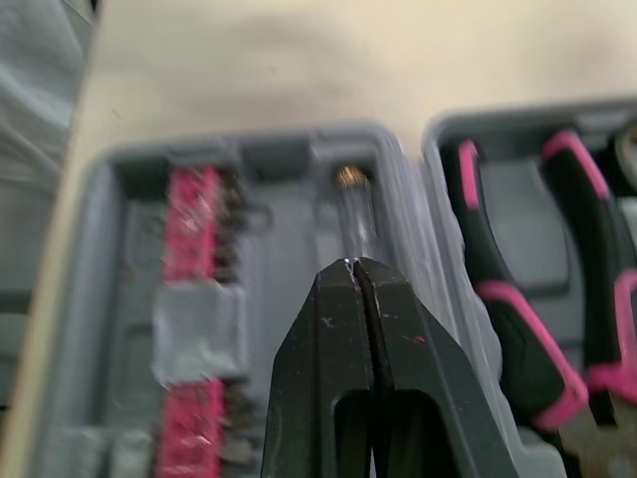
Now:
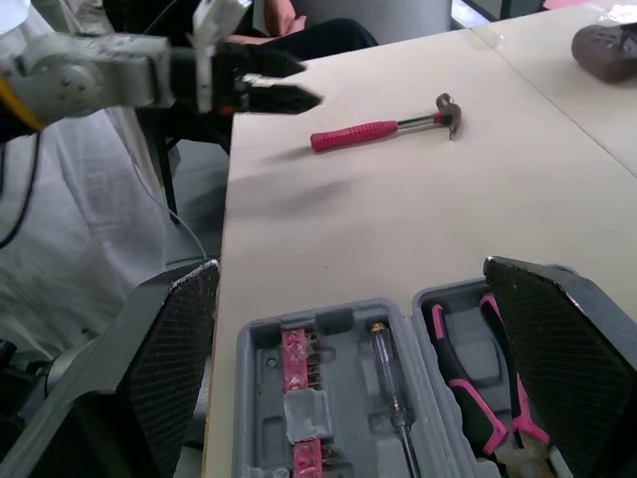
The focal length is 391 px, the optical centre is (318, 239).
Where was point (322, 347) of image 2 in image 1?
[249, 205]
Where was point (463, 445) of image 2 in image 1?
[499, 412]
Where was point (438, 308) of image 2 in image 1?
[471, 149]
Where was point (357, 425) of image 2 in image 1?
hidden
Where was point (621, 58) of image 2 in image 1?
out of view
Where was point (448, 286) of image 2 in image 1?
[494, 111]
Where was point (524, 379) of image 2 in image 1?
on the gripper
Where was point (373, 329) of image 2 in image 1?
[341, 179]
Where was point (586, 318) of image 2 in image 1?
on the gripper
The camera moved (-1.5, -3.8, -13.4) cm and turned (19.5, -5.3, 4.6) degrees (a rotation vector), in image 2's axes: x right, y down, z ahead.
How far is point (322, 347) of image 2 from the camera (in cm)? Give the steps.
Match in image 1: (249, 205)
Lens distortion: small
With the camera's turn undone = (249, 205) rotated by (-19.5, 5.3, -4.6) degrees = (287, 344)
Shift in x = 287 - 322 = -35 px
Pixels from centre = 287 - 318 = -31 px
Depth = (focal length * move right - pixels from centre * move ahead) / shift = (391 * (-1.5) - (-31) * (-13.4)) / (-35) = (-586.5 - 415.4) / (-35) = -1001.9 / (-35) = 28.6 cm
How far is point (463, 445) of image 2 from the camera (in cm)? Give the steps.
Match in image 1: (499, 412)
Lens distortion: small
With the camera's turn undone = (499, 412) rotated by (-19.5, 5.3, -4.6) degrees = (625, 603)
Shift in x = 625 - 463 = 162 px
Pixels from centre = 625 - 318 = 307 px
Depth = (focal length * move right - pixels from centre * move ahead) / shift = (391 * (-1.5) - 307 * (-13.4)) / 162 = (-586.5 - (-4113.8)) / 162 = 3527.3 / 162 = 21.8 cm
